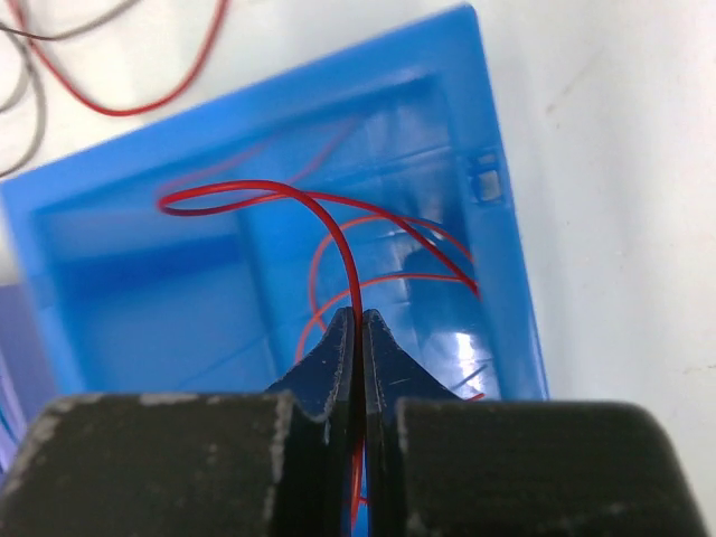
Out of the surface at (x=583, y=289) and the surface at (x=131, y=389), closest to the camera is the surface at (x=131, y=389).
Judging by eye, the surface at (x=213, y=220) is 8.2 in from the camera.
The distance between the lens and the surface at (x=218, y=255) is 8.2 in.
The depth of the surface at (x=154, y=78) exceeds that of the surface at (x=581, y=244) by 1.9 in.
The surface at (x=213, y=220) lies at a distance from the surface at (x=131, y=389) of about 3.4 in.
The estimated distance from the surface at (x=583, y=289) to the surface at (x=581, y=244) is 0.8 in.
